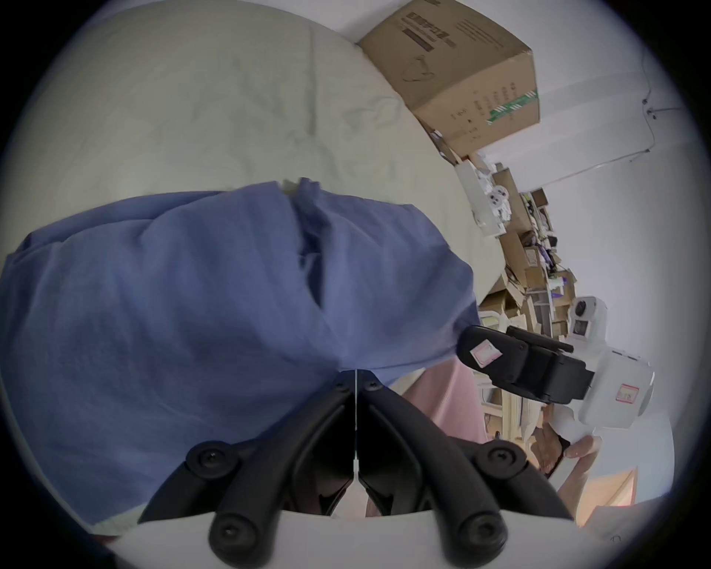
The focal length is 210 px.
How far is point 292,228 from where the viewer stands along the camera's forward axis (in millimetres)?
124

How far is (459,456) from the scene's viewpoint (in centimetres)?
4.3

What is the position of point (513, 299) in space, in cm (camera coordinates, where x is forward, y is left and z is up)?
(105.9, -96.6, -8.3)

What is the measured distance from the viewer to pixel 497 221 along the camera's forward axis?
0.579 m

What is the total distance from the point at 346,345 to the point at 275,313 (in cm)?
5.1

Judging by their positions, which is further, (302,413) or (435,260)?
(435,260)

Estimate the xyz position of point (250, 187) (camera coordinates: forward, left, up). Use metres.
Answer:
(0.118, 0.070, 0.064)

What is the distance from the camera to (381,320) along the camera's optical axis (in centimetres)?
15.2

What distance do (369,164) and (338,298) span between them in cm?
19.5

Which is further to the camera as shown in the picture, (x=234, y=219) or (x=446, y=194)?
(x=446, y=194)

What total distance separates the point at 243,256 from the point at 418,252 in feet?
0.481

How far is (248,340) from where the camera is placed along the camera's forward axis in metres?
0.102

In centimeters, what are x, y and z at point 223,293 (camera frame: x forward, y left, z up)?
(9.7, 7.0, -0.4)

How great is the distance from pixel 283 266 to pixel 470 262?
1.376 feet

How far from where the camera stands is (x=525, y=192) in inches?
67.14

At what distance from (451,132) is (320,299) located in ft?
2.953

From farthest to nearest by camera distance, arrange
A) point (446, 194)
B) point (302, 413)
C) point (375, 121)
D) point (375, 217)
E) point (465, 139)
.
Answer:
1. point (465, 139)
2. point (446, 194)
3. point (375, 121)
4. point (375, 217)
5. point (302, 413)

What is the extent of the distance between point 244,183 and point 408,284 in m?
0.151

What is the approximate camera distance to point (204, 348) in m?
0.089

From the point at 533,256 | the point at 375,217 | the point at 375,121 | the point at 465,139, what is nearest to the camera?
the point at 375,217

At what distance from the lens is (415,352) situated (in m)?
0.154

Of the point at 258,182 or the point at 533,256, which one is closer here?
the point at 258,182

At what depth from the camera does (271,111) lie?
0.154 metres
